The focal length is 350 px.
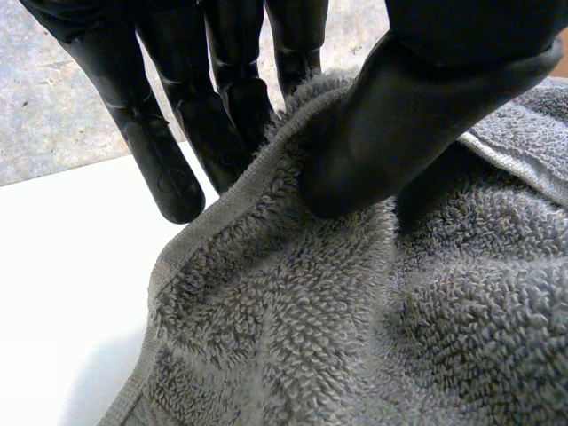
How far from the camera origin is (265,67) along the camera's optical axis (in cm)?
65.3

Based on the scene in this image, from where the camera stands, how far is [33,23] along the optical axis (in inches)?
17.69

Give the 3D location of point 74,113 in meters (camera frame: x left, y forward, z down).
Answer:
(0.306, 0.501, -0.149)

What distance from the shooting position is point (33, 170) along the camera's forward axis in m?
0.492

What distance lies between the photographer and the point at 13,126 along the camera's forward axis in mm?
467

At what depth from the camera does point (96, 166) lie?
1.674ft

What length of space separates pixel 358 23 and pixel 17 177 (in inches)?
27.48

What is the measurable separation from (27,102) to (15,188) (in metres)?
0.118

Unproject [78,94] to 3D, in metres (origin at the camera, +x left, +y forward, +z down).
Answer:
(0.297, 0.498, -0.175)

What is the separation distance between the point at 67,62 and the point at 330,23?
0.489 metres

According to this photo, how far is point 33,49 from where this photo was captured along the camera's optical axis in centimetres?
45.6

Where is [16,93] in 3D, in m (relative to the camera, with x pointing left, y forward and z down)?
(0.357, 0.459, -0.163)

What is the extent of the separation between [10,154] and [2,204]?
0.299 ft

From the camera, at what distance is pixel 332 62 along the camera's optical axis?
0.736 metres

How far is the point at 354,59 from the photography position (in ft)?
2.525

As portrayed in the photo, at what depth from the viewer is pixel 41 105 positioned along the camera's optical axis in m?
0.477
